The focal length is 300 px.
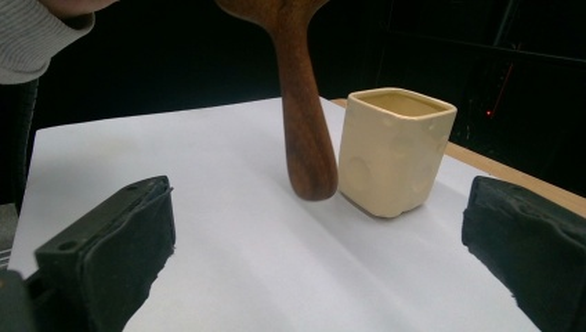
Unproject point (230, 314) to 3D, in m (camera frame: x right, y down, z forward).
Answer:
(-0.042, 0.101, 0.203)

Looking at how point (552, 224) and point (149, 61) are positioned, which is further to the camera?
point (149, 61)

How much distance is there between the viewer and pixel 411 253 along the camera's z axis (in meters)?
0.263

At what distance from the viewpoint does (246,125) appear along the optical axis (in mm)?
493

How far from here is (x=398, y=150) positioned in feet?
0.844

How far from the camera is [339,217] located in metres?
0.301

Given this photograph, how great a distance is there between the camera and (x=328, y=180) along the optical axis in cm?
19.5

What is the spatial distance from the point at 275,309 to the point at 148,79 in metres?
0.715

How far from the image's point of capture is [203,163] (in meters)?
0.377

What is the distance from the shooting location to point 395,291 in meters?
0.228

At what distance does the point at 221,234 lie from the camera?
0.271m

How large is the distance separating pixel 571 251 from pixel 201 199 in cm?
29.6

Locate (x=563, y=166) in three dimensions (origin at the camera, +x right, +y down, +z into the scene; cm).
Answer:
(125.8, 0.5, 138.6)

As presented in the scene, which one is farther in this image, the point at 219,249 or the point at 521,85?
the point at 521,85

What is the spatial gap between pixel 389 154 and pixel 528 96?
1714mm

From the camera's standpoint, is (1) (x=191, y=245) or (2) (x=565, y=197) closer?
(1) (x=191, y=245)

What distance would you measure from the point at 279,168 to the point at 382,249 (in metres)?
0.165

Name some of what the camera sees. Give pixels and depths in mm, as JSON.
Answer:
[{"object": "square cup", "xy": [394, 148], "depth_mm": 257}]
